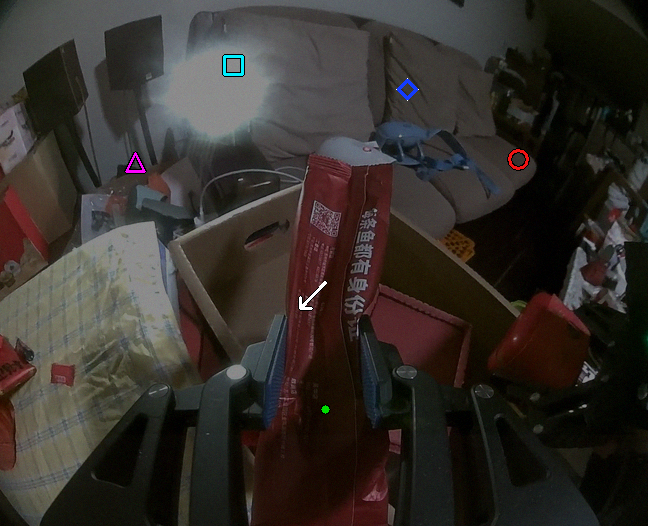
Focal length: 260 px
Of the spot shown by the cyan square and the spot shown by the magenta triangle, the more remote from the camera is the spot shown by the magenta triangle.
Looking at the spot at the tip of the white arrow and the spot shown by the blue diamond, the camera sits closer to the spot at the tip of the white arrow.
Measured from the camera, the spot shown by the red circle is 46 inches away.
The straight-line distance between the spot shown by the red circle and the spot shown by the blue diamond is 35 inches.
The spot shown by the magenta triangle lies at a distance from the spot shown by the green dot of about 44 inches.
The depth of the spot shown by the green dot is 4 inches.
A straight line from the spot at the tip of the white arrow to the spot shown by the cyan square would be 30 inches long.
